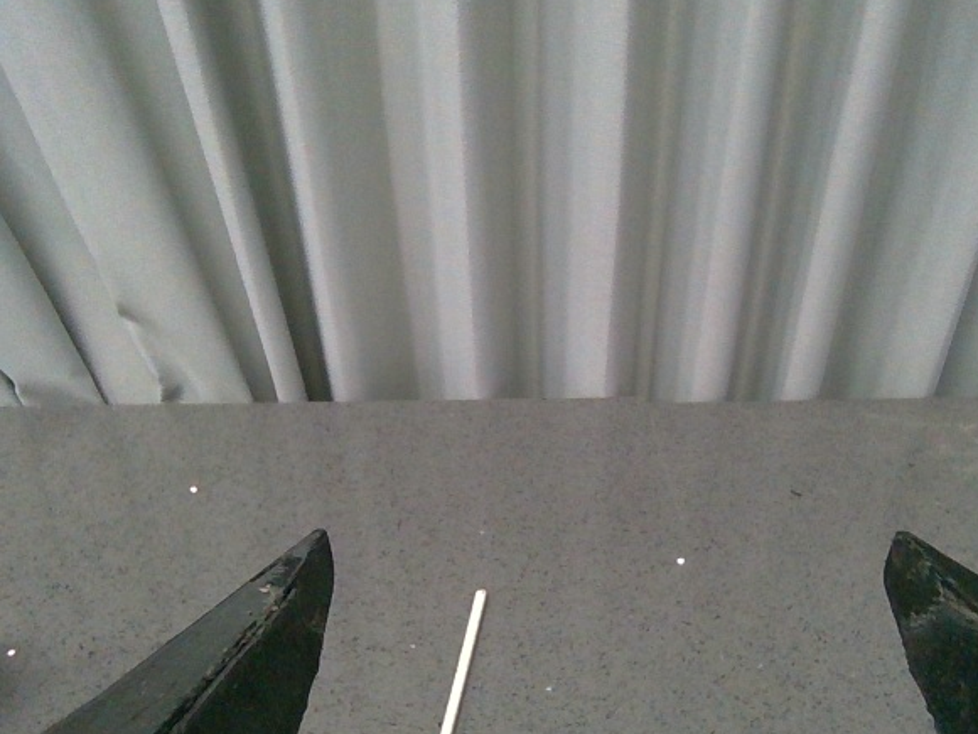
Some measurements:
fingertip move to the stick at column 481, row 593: left 5 centimetres, down 28 centimetres, forward 26 centimetres
